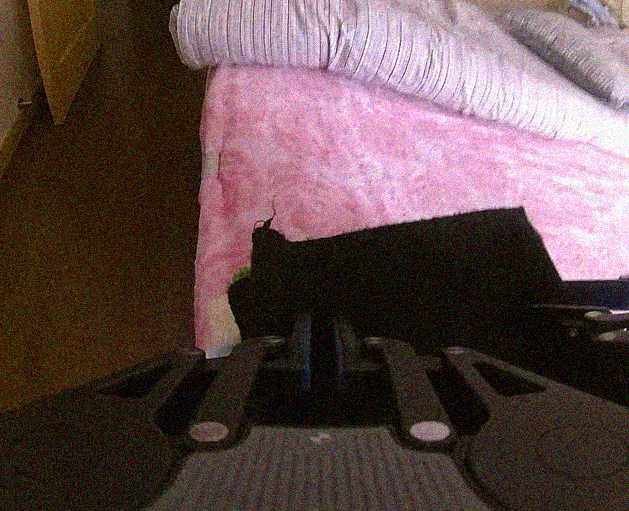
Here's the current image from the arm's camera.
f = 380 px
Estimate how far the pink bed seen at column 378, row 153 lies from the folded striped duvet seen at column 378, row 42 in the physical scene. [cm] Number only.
19.4
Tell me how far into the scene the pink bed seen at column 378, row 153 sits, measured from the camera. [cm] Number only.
48.0
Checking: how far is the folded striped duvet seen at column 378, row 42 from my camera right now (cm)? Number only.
50.6
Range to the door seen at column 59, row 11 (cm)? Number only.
92.0
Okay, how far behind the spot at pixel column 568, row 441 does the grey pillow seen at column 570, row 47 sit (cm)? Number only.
63.9
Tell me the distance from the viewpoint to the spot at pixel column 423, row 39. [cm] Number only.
51.6
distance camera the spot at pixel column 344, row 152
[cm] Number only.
46.4
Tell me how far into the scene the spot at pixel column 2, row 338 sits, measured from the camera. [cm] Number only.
69.8
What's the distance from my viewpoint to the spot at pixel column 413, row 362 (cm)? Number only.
8.9
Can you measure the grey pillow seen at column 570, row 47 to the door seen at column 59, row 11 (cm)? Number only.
166.0
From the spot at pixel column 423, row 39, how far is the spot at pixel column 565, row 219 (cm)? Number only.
37.5
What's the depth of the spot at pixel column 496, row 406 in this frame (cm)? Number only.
6.4
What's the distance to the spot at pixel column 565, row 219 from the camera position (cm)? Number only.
51.2
